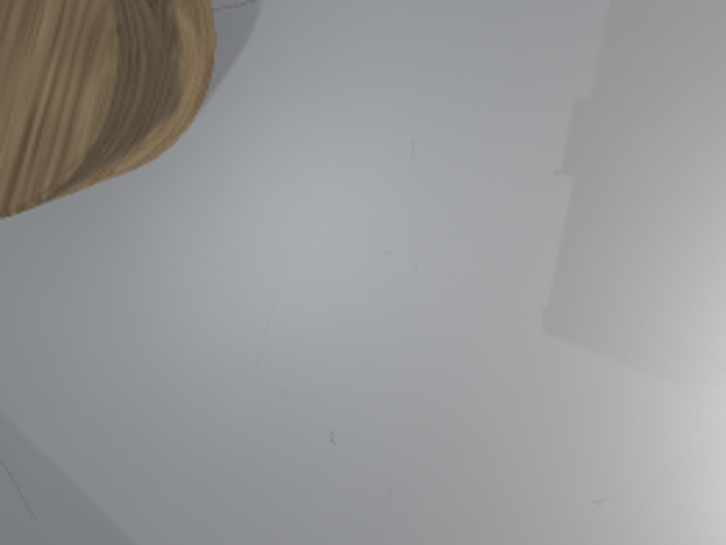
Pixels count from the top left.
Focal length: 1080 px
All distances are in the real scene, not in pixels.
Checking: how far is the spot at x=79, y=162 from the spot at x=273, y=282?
~7.2 cm

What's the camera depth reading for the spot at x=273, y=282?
I'd say 23.9 cm.

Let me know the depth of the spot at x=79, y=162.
The spot at x=79, y=162 sits about 17.6 cm away.

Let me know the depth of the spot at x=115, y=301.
Estimated at 24.6 cm.

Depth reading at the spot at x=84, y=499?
Roughly 25.8 cm from the viewpoint.

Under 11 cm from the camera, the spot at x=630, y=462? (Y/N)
N

